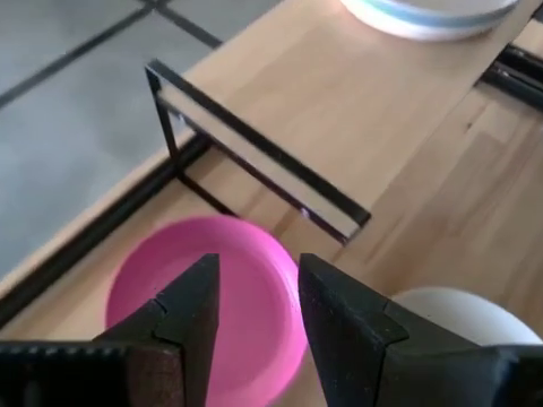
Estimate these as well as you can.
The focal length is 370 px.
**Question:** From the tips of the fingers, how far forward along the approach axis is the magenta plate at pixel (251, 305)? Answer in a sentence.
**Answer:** Depth-wise, along the approach, the magenta plate at pixel (251, 305) lies in front of the fingers by 0.219 m.

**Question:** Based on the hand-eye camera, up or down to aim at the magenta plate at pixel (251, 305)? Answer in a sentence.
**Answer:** Going by the hand-eye camera, the hand must shift toward the magenta plate at pixel (251, 305) down.

